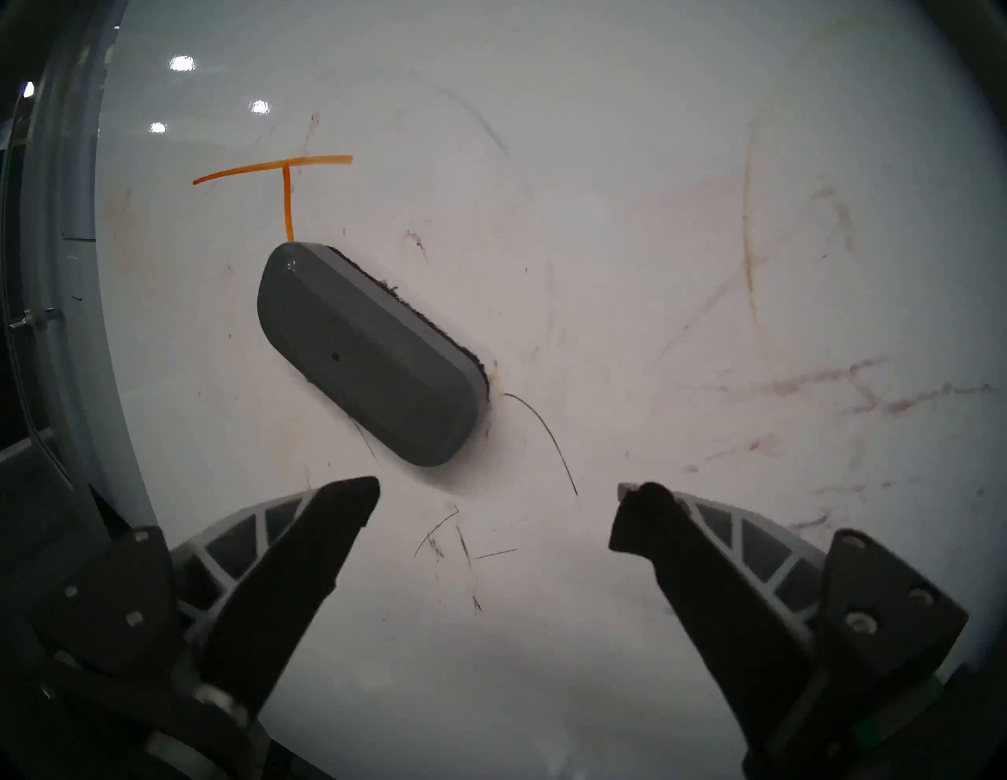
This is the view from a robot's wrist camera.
In reality, the eraser is 2 inches wide.
